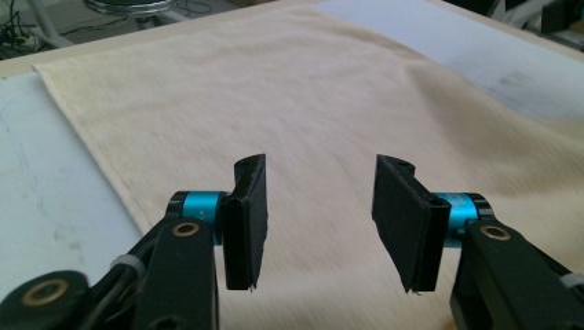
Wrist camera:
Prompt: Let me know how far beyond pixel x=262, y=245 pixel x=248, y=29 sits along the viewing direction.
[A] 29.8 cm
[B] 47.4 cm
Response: A

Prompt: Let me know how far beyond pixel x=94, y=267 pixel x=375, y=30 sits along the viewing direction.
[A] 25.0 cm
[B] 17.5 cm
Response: A

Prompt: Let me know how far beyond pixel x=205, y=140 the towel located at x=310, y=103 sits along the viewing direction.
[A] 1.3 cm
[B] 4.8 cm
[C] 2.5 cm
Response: B

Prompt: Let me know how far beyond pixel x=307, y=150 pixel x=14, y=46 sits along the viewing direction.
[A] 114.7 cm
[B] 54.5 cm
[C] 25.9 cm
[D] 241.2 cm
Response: A

